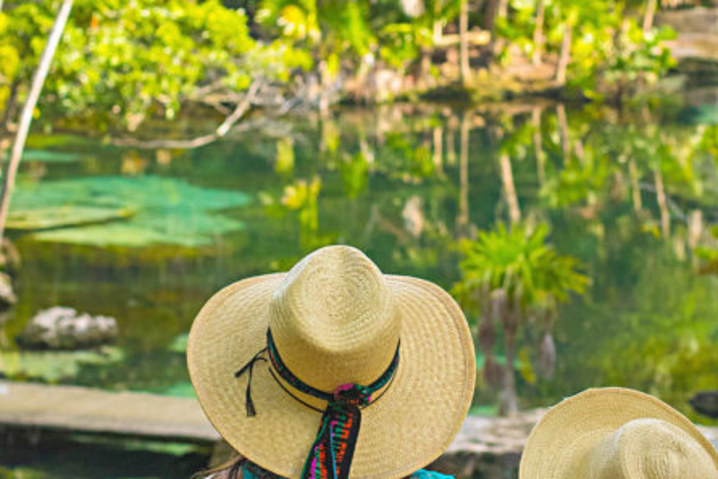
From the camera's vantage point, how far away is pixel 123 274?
12785mm

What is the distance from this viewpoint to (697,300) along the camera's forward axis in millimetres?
11436

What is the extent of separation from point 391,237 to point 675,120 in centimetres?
1227

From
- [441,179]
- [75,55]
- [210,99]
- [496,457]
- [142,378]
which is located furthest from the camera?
[441,179]

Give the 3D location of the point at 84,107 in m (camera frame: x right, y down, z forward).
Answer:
(-2.55, -1.23, 13.17)

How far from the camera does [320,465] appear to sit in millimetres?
1747

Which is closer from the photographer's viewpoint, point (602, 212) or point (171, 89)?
point (171, 89)

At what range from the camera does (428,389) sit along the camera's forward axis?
73.2 inches

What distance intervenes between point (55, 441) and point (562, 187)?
10.8 meters

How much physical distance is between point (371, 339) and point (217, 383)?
0.77 feet

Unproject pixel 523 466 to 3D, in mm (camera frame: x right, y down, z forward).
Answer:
(231, 320, 1953)

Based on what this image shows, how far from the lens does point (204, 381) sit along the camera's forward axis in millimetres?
1846

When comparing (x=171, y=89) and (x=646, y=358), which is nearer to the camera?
(x=646, y=358)

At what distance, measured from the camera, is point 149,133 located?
23.8 metres

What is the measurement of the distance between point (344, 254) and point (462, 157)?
740 inches

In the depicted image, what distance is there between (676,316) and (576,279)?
342cm

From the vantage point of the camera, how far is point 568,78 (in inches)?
1093

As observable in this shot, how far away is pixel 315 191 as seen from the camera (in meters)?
17.6

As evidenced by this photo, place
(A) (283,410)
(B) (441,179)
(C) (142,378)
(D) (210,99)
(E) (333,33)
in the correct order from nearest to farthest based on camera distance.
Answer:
(A) (283,410) → (C) (142,378) → (D) (210,99) → (B) (441,179) → (E) (333,33)

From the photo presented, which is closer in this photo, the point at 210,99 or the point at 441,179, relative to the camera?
the point at 210,99

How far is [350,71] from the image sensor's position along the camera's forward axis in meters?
26.9

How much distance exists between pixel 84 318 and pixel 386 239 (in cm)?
429

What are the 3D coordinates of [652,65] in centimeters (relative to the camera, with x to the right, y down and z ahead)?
(567, -337, 2685)
